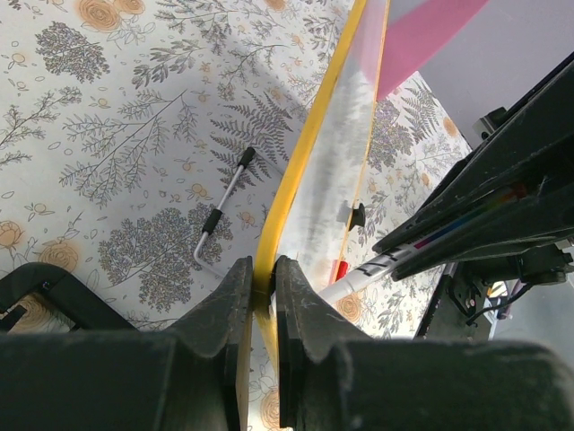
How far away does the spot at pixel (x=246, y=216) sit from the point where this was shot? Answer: That's 0.411 meters.
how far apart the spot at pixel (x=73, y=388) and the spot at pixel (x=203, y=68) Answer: Around 0.451 meters, point to point.
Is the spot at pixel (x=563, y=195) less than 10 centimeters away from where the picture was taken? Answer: No
